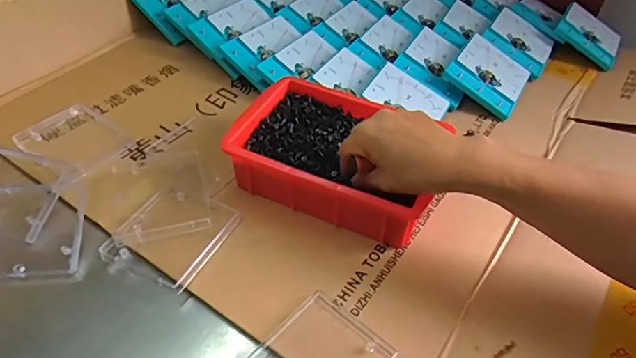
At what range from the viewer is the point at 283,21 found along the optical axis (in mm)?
628

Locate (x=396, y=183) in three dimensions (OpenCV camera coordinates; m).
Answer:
(0.065, 0.004, 0.370)

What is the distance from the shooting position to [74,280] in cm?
40.1

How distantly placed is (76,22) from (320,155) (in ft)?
1.33

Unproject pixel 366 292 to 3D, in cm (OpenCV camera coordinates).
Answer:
(4.2, 9.8, 38.5)

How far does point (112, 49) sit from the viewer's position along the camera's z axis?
62.8cm

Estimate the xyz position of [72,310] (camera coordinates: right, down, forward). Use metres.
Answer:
(-0.208, 0.112, 0.382)

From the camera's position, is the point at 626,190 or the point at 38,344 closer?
the point at 626,190

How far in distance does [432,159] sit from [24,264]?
36.8 centimetres

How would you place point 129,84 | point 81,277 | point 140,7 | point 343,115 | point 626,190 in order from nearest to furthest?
point 626,190 < point 81,277 < point 343,115 < point 129,84 < point 140,7

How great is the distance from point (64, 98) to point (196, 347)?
37.2 cm

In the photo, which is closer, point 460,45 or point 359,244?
point 359,244

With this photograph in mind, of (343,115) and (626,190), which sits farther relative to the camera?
(343,115)

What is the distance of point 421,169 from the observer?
0.35 metres

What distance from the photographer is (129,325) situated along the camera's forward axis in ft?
1.22

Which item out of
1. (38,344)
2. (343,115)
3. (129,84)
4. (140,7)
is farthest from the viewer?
(140,7)

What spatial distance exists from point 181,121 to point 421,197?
12.11 inches

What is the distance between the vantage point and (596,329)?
0.35 meters

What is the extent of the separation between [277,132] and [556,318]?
0.31 meters

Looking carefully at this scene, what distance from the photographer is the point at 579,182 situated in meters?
0.32

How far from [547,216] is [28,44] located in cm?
62.3

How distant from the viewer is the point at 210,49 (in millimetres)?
598

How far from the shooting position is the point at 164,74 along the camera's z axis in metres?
0.60
